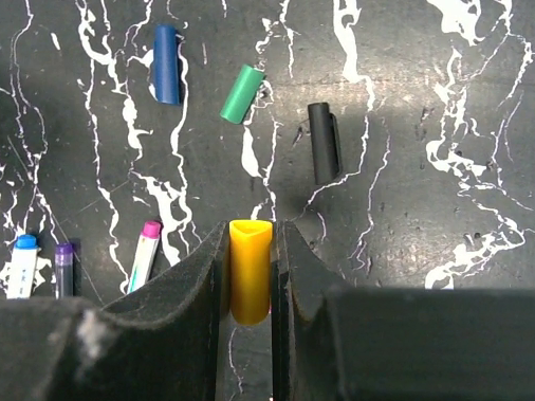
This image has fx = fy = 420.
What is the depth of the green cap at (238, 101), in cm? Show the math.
Physical size ≈ 3.0 cm
Opposite edges: (229, 121), (254, 69)
Apparent size = √((254 - 229)² + (121 - 69)²) = 58 px
Distance = focal length · physical size / apparent size = 420 · 3.0 / 58 = 21.7 cm
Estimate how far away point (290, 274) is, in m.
0.093
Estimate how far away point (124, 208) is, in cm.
24.8
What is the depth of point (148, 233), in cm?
23.8
